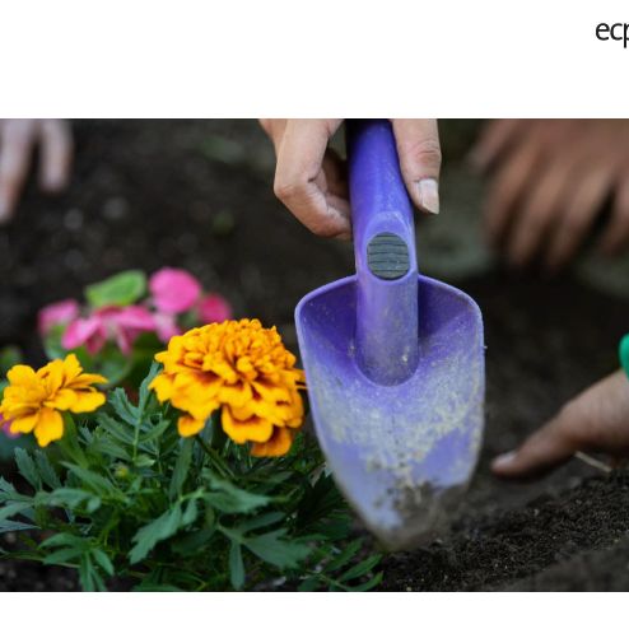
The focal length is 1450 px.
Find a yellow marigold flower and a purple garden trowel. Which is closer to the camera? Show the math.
Yellow marigold flower: at (234, 383), depth ~ 54.8 cm
Purple garden trowel: at (391, 362), depth ~ 62.9 cm
Comparison: 54.8 < 62.9
Answer: yellow marigold flower
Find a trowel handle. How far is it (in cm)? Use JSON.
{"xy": [383, 255], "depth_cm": 61.6}
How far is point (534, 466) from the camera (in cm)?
80.5
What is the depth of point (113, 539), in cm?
58.0
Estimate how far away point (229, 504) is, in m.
0.546
